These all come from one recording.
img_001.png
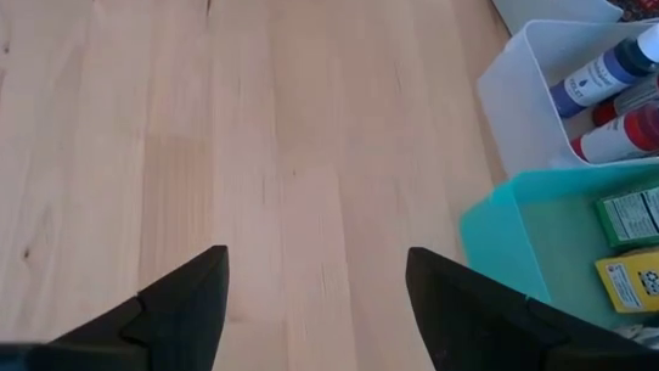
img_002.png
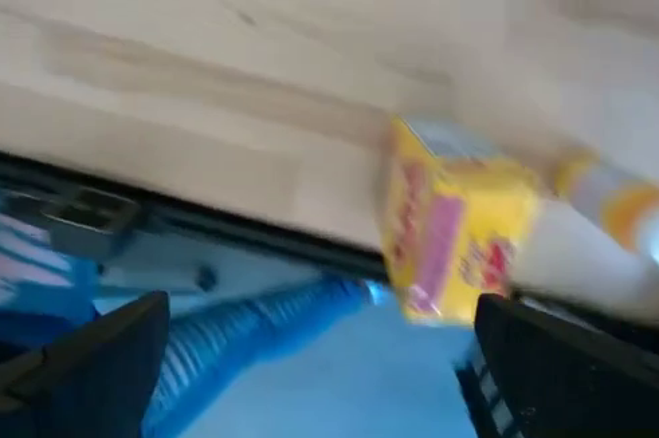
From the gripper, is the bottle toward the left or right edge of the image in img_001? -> right
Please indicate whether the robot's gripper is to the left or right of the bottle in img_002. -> left
